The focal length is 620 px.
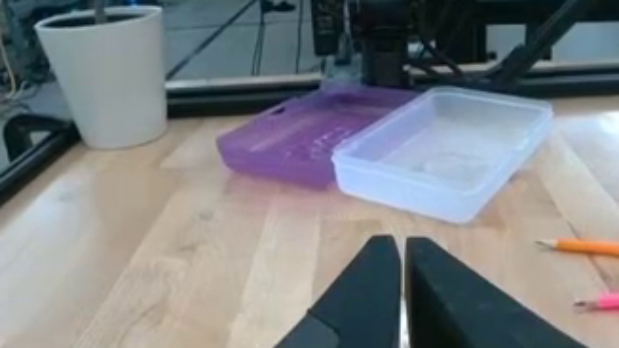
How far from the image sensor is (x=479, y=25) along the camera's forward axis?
3.530 feet

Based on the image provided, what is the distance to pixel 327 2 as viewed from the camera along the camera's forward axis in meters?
1.229

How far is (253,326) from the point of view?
0.385m

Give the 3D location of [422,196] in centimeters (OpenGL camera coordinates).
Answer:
(9.1, -1.8, -48.7)

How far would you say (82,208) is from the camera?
56.1 cm

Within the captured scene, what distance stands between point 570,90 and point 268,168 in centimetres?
39.2

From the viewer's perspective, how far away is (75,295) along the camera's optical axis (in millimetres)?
437

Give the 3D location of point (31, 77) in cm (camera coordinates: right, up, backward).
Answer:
(-194.8, 68.3, -441.1)

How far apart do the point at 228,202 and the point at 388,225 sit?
147mm

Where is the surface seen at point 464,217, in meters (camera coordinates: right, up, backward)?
(0.121, -0.034, -0.472)

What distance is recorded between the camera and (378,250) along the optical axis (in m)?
0.101

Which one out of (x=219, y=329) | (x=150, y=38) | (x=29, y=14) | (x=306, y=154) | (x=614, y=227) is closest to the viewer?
(x=219, y=329)

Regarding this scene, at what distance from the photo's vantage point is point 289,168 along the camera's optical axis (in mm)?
561

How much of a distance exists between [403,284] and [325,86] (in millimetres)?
665

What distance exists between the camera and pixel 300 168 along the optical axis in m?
0.555

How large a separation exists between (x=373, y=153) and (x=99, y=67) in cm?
30.3

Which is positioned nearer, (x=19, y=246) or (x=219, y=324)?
(x=219, y=324)

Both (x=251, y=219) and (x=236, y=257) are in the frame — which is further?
(x=251, y=219)

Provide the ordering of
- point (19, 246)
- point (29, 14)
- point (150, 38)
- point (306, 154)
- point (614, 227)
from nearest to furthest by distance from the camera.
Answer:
point (614, 227) < point (19, 246) < point (306, 154) < point (150, 38) < point (29, 14)

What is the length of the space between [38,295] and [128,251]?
0.070 meters

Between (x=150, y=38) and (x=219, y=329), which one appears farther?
(x=150, y=38)

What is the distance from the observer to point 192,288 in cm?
43.0

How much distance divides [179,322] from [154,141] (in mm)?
350
